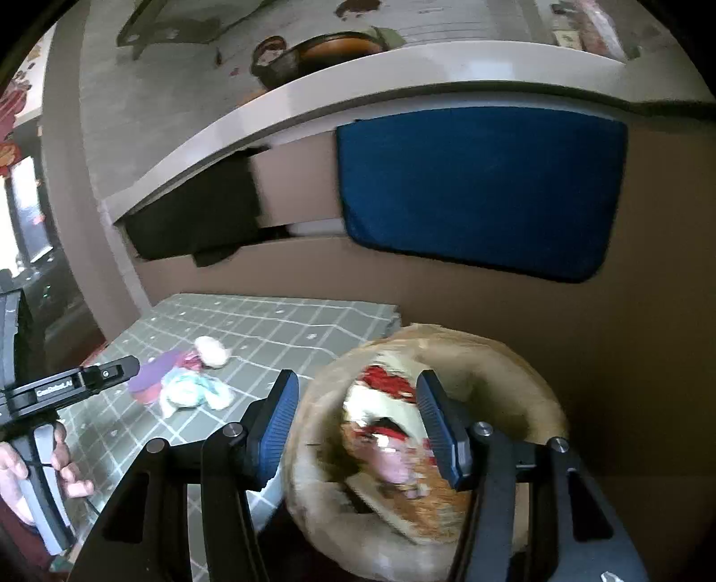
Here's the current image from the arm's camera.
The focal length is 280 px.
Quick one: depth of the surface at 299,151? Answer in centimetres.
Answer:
roughly 34.4 centimeters
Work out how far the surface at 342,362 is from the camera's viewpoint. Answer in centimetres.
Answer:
roughly 27.2 centimeters
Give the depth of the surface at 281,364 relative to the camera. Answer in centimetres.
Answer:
roughly 34.5 centimeters
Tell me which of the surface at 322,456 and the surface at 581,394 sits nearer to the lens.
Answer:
the surface at 322,456
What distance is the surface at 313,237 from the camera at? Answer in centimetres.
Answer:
roughly 42.1 centimeters
